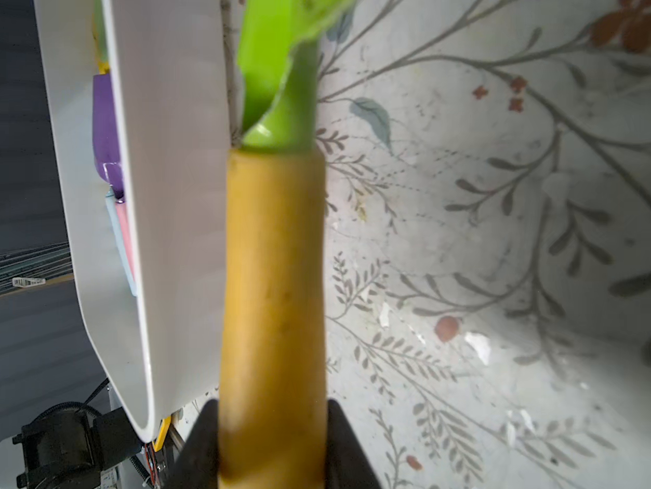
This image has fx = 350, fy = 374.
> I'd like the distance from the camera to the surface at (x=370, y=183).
~14.3 cm
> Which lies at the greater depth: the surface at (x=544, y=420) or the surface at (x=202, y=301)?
The surface at (x=202, y=301)
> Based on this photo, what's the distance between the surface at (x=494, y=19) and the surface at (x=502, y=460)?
~12.8 cm
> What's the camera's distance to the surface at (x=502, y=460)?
~12.8 cm
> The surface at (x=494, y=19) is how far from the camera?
~10.3 cm
